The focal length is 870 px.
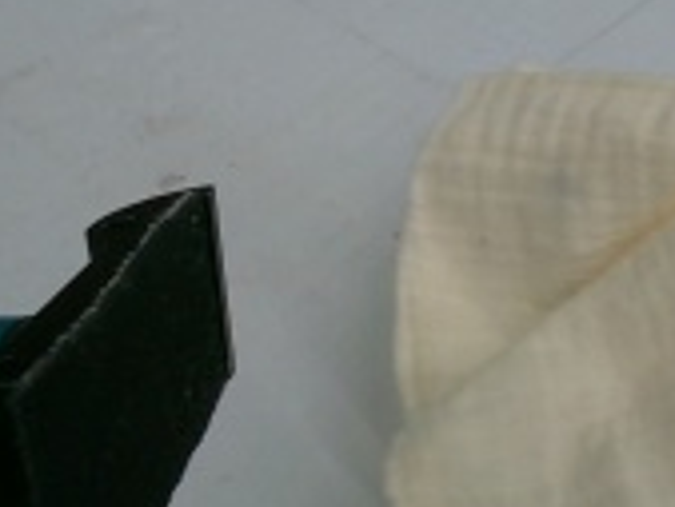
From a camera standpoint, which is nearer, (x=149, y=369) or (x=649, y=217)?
(x=149, y=369)

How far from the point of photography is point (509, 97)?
0.226 meters

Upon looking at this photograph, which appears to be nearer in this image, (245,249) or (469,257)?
(469,257)

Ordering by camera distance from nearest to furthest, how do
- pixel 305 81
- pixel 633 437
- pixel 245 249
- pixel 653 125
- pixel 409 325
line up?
pixel 633 437 → pixel 653 125 → pixel 409 325 → pixel 245 249 → pixel 305 81

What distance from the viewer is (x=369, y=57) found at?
34.2 cm

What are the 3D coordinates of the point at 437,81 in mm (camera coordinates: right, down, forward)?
(39, -66, 327)

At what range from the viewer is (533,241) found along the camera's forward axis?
0.725 ft

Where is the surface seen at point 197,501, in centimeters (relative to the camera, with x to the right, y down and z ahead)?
(-3.3, 6.1, 22.9)

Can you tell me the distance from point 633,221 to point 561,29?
0.157 metres

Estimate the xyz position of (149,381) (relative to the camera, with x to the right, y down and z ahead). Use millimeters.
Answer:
(-17, 12, 87)

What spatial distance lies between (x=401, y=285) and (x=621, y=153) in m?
0.065

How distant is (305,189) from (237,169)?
27 mm

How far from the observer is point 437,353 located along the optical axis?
221 mm

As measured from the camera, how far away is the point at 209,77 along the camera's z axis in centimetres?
34.5

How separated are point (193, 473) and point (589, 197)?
123 mm

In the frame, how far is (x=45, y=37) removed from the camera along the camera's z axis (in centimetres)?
37.7

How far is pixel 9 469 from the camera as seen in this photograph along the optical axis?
0.069m

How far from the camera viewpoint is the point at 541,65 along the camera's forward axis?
1.067 feet

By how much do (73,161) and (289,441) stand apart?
14.3 centimetres

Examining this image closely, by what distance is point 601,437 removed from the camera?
17.6cm

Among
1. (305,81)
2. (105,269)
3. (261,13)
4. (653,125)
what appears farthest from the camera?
(261,13)

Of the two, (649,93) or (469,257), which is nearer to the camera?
(649,93)

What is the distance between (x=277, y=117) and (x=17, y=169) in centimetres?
9.1
